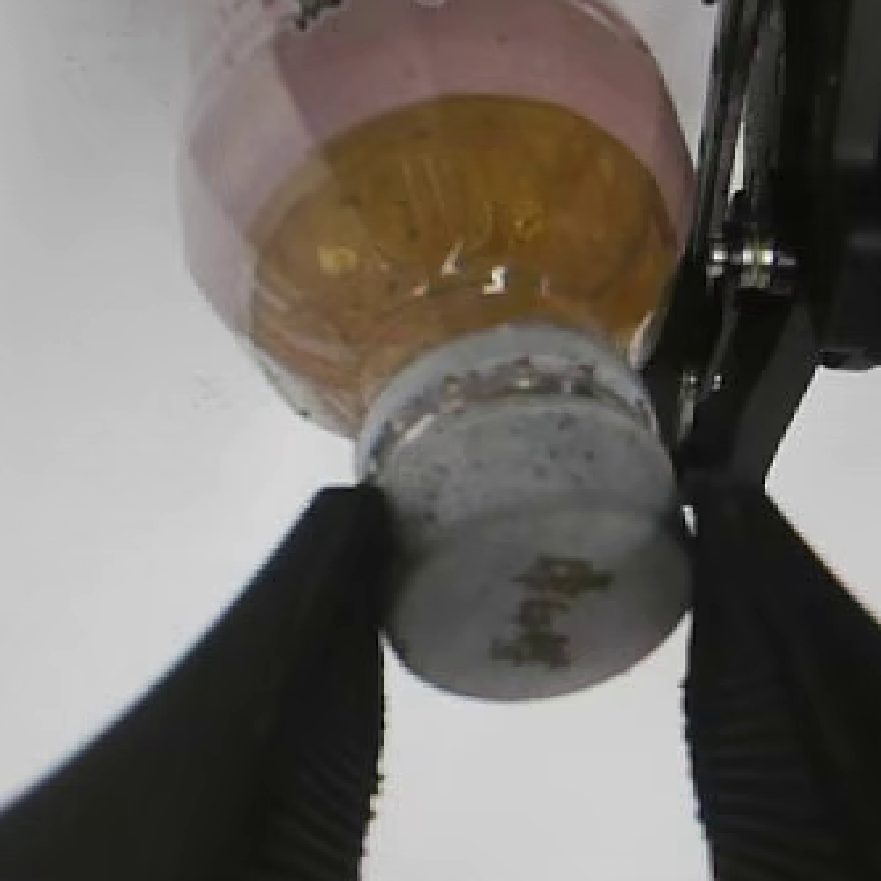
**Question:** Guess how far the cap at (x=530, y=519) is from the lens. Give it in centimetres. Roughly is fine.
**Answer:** Roughly 11 centimetres from the viewpoint.

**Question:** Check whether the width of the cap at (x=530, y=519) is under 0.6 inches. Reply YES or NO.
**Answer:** NO

